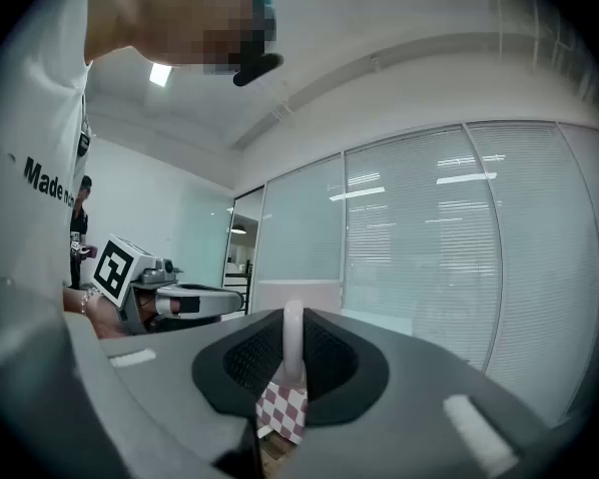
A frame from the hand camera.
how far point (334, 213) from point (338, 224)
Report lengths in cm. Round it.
11 centimetres.
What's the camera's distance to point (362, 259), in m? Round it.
1.10 metres.
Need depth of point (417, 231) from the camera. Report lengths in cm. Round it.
89 centimetres.
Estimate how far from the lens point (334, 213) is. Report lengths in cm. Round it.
132 centimetres.
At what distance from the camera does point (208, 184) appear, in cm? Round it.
232 centimetres.
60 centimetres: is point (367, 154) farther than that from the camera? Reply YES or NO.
YES.
